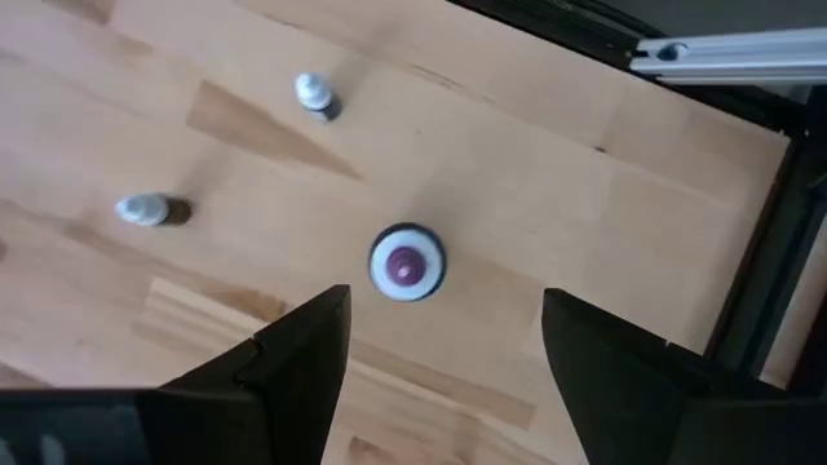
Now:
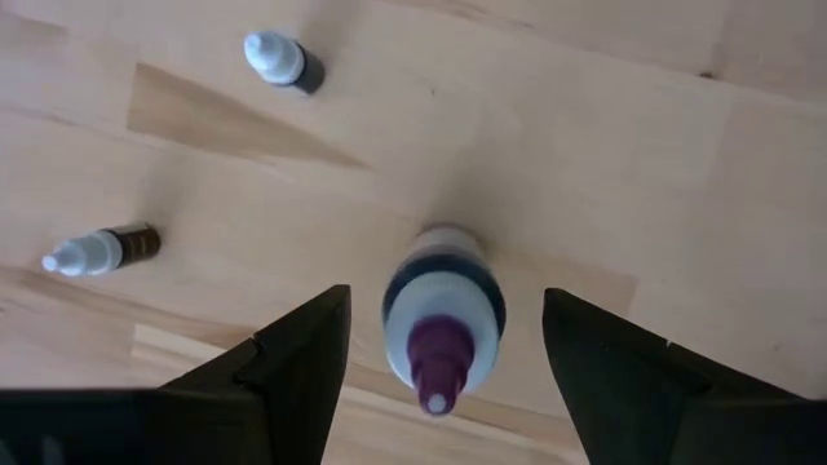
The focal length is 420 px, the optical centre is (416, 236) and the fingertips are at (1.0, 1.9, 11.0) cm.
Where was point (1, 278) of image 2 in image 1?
[50, 225]
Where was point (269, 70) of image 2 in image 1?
[309, 99]
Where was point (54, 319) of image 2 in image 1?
[86, 265]
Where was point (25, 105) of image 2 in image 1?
[106, 95]
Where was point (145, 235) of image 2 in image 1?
[183, 205]
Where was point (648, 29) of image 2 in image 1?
[564, 113]
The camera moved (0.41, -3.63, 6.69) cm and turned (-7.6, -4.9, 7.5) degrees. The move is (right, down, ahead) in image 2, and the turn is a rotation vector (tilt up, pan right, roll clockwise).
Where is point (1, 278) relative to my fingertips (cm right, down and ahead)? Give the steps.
Same point in image 1: (50, 225)
Lens distortion: small
With the camera's turn undone = (50, 225) rotated by (7.6, 4.9, -7.5) degrees = (105, 214)
Shift in x = 105 - 1 = 104 px
Pixels from centre = 105 - 416 = -311 px
Depth = (focal length × move right - pixels from centre × move ahead) / shift = (420 × 0.41 - (-311) × 6.69) / 104 = (172.2 - (-2080.59)) / 104 = 2252.79 / 104 = 21.7 cm
Right of the camera ≈ -21.7 cm
Down from the camera ≈ 2.2 cm
From the fingertips = (right, down, depth) - fingertips = (-21.7, 2.2, 21.7) - (1.0, 1.9, 11.0) = (-22.7, 0.3, 10.7) cm
Would the fingertips close on that exact spot? no
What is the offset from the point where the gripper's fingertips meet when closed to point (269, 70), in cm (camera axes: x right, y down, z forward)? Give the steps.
Same point in image 1: (309, 99)
Lens distortion: small
With the camera's turn undone = (309, 99) rotated by (7.6, 4.9, -7.5) degrees = (321, 52)
Shift in x = 321 - 269 = 52 px
Pixels from centre = 321 - 416 = -95 px
Depth = (focal length × move right - pixels from centre × move ahead) / shift = (420 × 0.41 - (-95) × 6.69) / 52 = (172.2 - (-635.55)) / 52 = 807.75 / 52 = 15.5 cm
Right of the camera = (x - centre x) × depth / focal length = (269 - 416) × 15.5 / 420 = -5.4 cm
Down from the camera = (y - centre y) × depth / focal length = (70 - 236) × 15.5 / 420 = -6.1 cm
From the fingertips = (right, down, depth) - fingertips = (-5.4, -6.1, 15.5) - (1.0, 1.9, 11.0) = (-6.4, -8.0, 4.5) cm
Would the fingertips close on that exact spot? no
